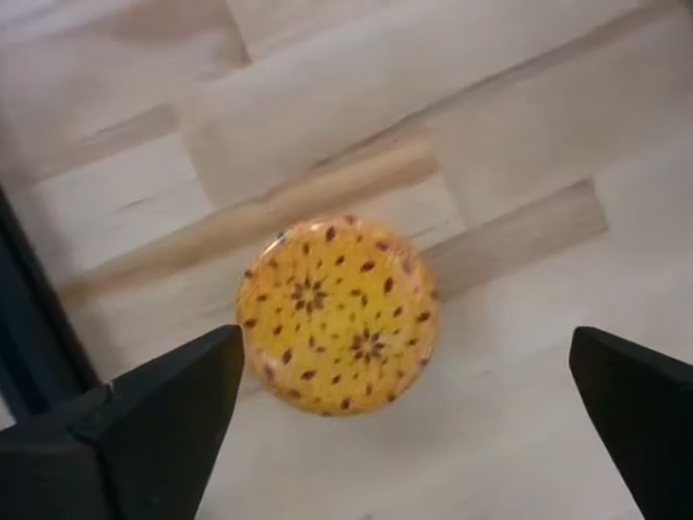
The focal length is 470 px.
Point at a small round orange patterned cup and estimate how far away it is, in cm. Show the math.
Position in the image: (337, 304)
Opposite edges: (323, 219), (353, 413)
Apparent span = √((353 - 323)² + (413 - 219)²) = 196 px
Physical span ≈ 5.9 cm
Distance = focal length × physical span / apparent span = 470 × 5.9 / 196 = 14.1 cm
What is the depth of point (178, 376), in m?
0.078
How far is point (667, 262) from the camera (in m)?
0.197
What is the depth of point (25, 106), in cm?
16.9
